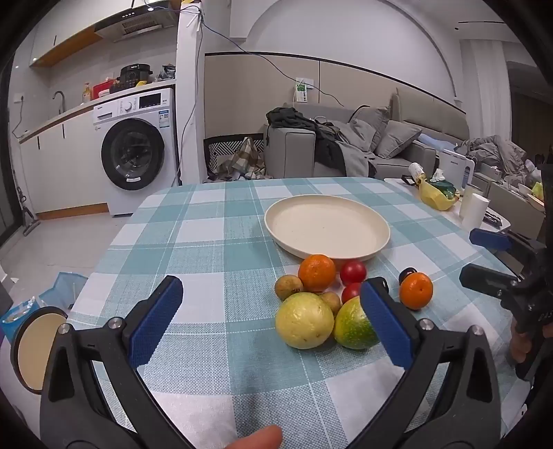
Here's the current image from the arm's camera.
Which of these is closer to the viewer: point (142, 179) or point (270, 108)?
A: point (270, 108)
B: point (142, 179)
B
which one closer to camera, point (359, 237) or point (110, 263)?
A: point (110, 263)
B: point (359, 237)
A
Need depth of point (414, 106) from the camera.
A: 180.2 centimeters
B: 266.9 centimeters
A
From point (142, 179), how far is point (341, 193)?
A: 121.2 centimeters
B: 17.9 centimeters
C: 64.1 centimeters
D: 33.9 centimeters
A
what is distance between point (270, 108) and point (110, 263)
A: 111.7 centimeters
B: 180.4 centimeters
B
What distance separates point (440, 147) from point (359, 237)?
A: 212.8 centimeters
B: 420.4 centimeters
A
